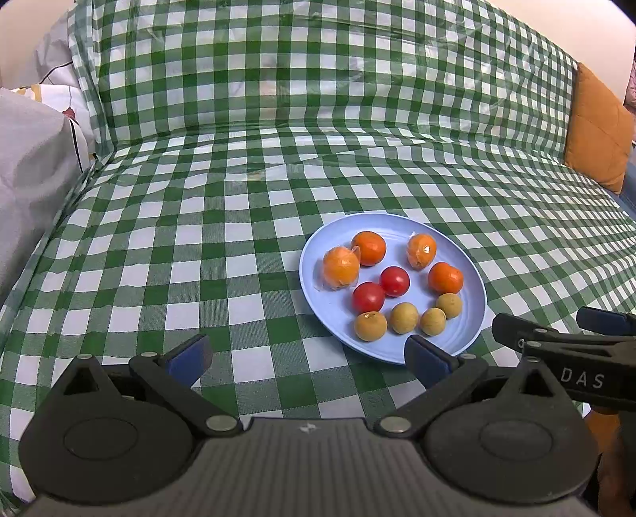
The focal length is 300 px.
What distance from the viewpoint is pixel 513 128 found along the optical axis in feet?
2.12

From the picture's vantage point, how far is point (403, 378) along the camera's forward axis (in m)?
0.23

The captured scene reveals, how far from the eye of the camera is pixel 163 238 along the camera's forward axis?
1.081 ft

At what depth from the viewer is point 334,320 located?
26.8cm

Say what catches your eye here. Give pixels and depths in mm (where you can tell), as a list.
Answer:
- checked cloth (199,239): 338 mm
- light blue plate (469,318): 268 mm
- orange cushion (596,127)

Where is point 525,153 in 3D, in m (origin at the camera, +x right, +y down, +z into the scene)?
(0.627, -0.327, 0.647)

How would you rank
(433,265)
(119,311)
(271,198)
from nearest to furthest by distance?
(119,311) → (433,265) → (271,198)

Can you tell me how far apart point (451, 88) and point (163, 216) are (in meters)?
0.69

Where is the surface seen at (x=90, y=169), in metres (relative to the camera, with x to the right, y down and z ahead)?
(-0.412, -0.180, 0.419)

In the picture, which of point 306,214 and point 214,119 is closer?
point 306,214

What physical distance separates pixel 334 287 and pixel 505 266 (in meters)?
0.26

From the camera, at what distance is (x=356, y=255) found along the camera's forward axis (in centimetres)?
30.5

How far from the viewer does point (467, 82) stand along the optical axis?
1.845 ft

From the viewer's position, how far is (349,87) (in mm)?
541

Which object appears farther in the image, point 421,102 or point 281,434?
point 421,102

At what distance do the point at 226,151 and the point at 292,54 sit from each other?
0.805 ft

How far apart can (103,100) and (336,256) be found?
55.7 cm

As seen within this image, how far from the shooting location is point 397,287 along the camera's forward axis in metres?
0.28
